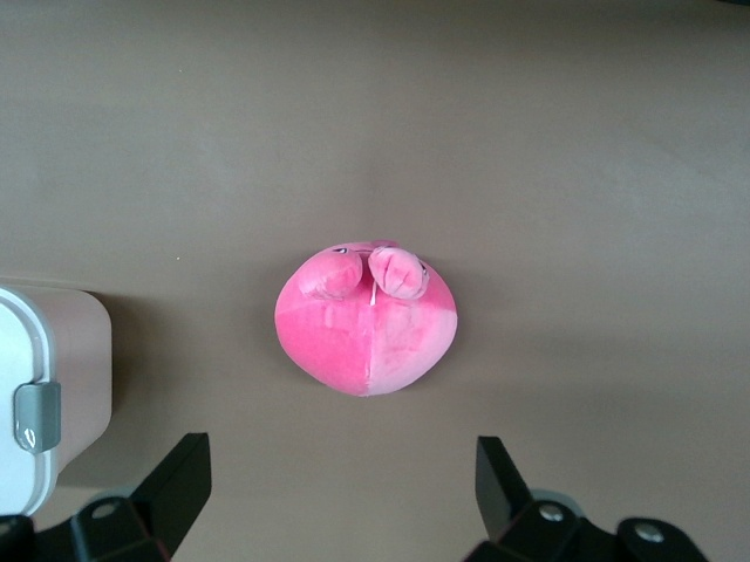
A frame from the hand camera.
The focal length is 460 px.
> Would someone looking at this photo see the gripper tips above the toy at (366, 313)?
Nope.
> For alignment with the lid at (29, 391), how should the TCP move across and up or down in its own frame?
Left by 30.6 cm, down by 6.9 cm.
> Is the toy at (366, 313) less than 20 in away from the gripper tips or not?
Yep.
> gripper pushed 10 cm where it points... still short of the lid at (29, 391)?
Yep.
